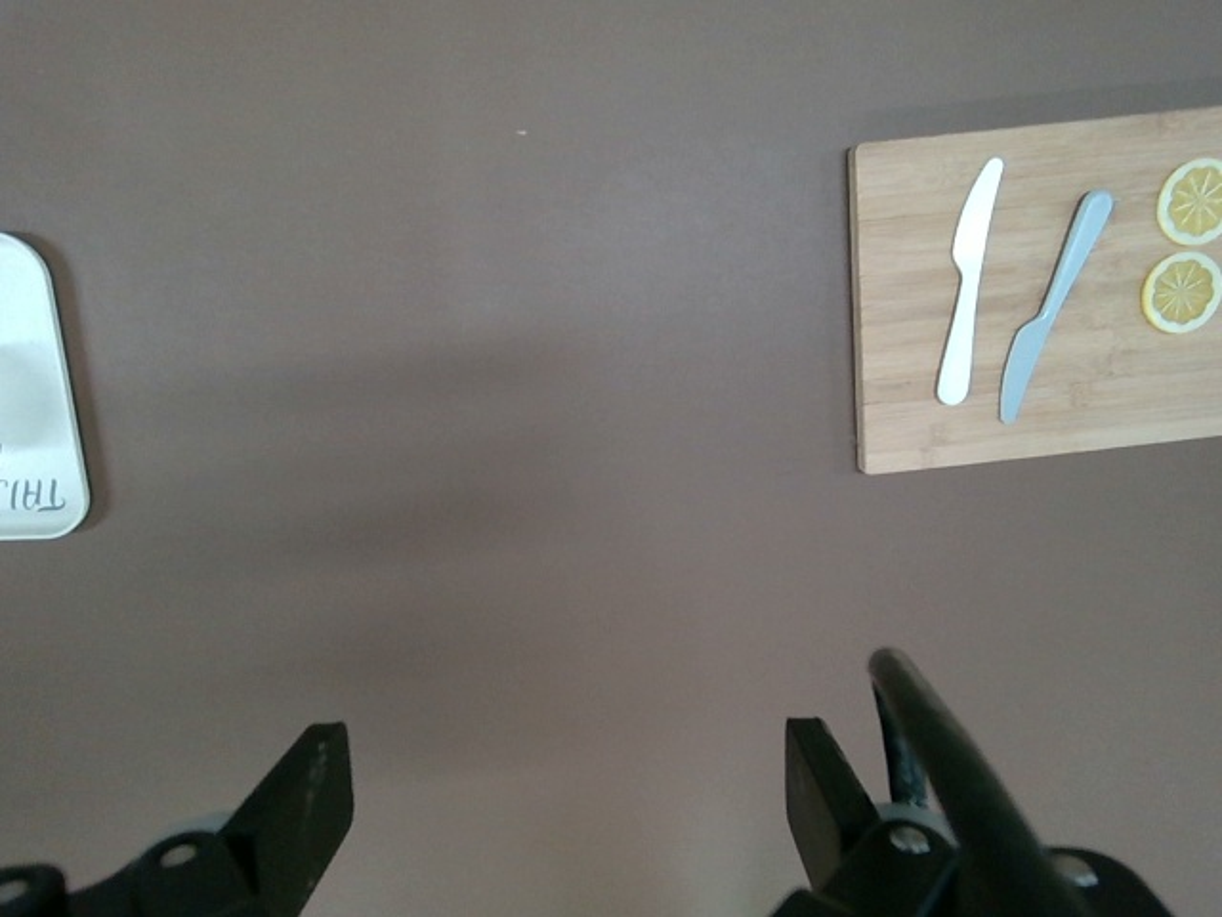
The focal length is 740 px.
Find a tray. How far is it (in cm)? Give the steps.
Location: (29, 383)
Edges: (45, 264), (45, 539)
Size in pixels = 539 - 264 = 275 px
Actual size ≈ 20.3 cm
Depth = focal length × actual size / size in pixels = 740 × 20.3 / 275 = 54.6 cm
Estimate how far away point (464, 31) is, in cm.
49.2
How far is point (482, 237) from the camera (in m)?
0.522
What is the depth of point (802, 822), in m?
0.131
